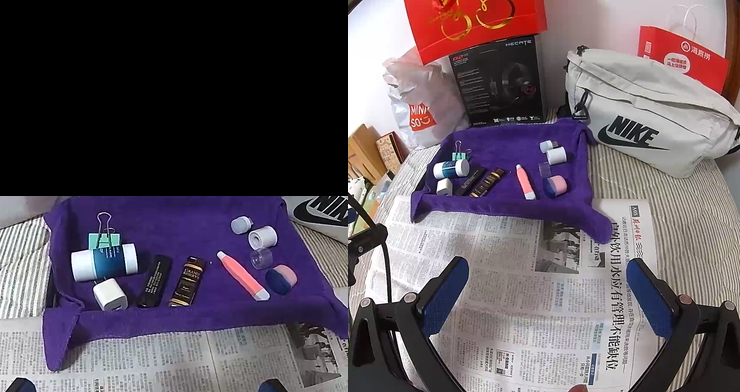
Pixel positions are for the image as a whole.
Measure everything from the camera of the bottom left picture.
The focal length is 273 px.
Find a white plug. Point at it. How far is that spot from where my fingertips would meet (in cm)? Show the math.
Where the fingertips would meet: pixel (146, 374), depth ≈ 13.1 cm
White plug: pixel (110, 295), depth ≈ 28.4 cm
Forward = object depth - fingertip depth = 28.4 - 13.1 = 15.3 cm
Right of the fingertips ≈ -3.8 cm
Down from the fingertips ≈ -4.3 cm
Total distance = √(forward² + right² + down²) = √(15.3² + (-3.8)² + (-4.3)²) = 16.3 cm
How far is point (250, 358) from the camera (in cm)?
27.4
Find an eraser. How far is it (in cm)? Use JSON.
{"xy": [280, 278], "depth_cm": 30.9}
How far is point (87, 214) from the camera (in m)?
0.38
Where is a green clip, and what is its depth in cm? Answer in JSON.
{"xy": [105, 238], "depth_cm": 34.4}
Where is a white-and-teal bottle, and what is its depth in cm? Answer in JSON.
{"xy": [104, 262], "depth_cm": 30.2}
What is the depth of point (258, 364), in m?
0.27
